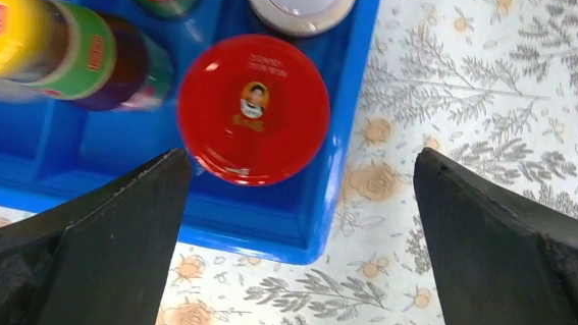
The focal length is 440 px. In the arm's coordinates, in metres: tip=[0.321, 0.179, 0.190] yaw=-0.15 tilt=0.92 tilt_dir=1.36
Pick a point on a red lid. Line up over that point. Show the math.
Red lid: at (254, 108)
Spot straight below the gripper: (293, 149)
Gap right in the picture ~ -0.017 m
Gap up in the picture ~ 0.018 m
Picture right, in the arm's axes = (cos(yaw), sin(yaw)) = (cos(-0.15), sin(-0.15)) = (0.989, -0.149)
Picture up, in the arm's axes = (-sin(yaw), cos(yaw)) = (0.149, 0.989)
Move = gap right * picture right + gap up * picture up = -0.017 * (0.989, -0.149) + 0.018 * (0.149, 0.989) = (-0.014, 0.020) m
Goal = tip + move = (0.321, 0.179) + (-0.014, 0.020) = (0.307, 0.199) m
Length of the move = sqrt((-0.014)**2 + 0.020**2) = 0.024 m
Lined up to begin with (within 0.02 m)? 0.024 >= 0.02, so no
